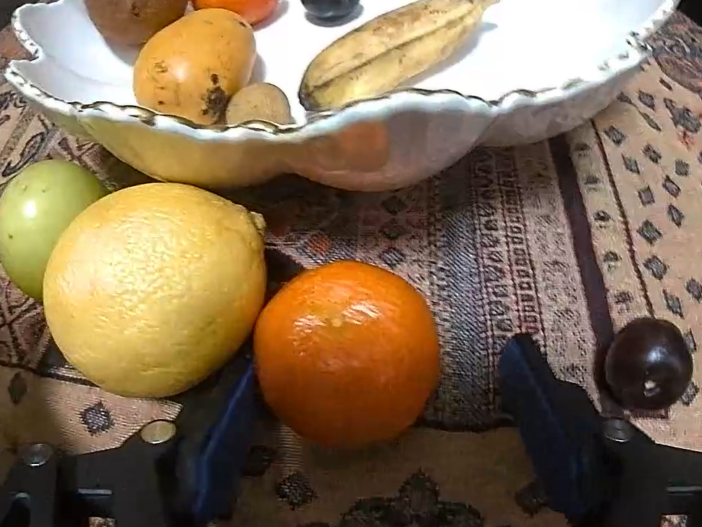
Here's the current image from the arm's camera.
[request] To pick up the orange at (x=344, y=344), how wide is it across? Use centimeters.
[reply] 4.1 centimeters.
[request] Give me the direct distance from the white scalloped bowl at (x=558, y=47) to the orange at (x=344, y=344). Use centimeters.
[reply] 15.0 centimeters.
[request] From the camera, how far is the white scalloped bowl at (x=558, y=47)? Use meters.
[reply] 0.168 meters.
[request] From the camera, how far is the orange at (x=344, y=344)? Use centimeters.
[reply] 8.9 centimeters.
